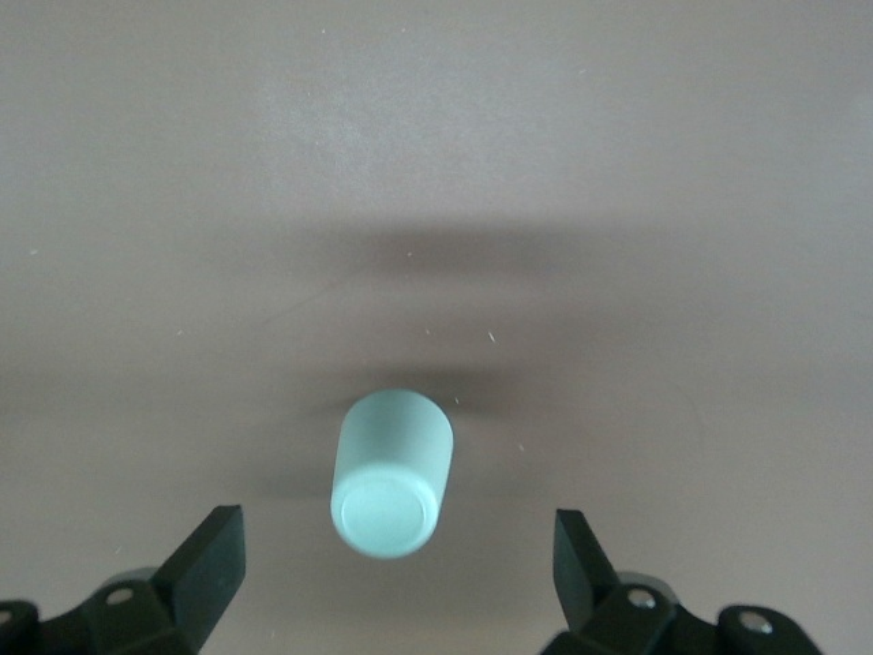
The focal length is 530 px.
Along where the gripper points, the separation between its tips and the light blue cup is 12.9 cm.
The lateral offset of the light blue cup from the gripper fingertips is 1.2 cm to the left.
